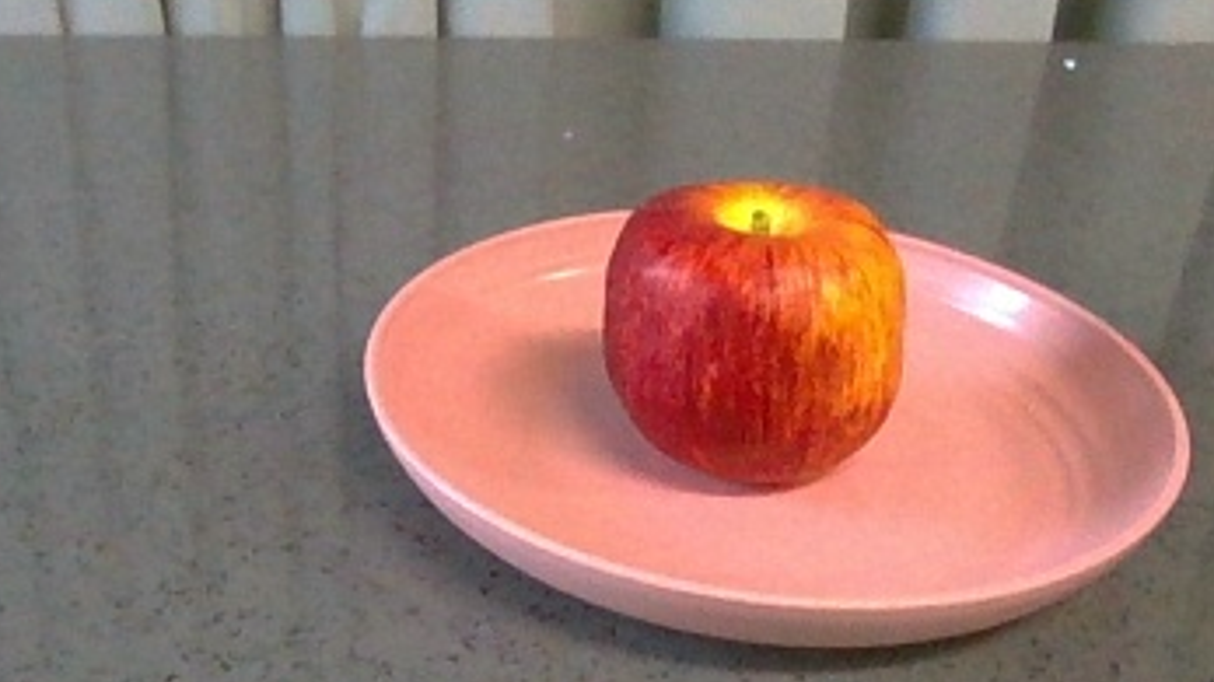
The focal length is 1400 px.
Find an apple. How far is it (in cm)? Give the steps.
Pixel: (753, 292)
Opposite edges: (603, 334), (904, 334)
Size in the image = 904 - 603 = 301 px
Actual size ≈ 6.6 cm
Depth = focal length × actual size / size in the image = 1400 × 6.6 / 301 = 30.7 cm
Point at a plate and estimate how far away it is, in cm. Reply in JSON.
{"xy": [1026, 463], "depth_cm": 33.7}
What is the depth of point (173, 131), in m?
0.580
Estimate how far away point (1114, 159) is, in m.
0.564
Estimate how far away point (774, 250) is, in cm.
30.0
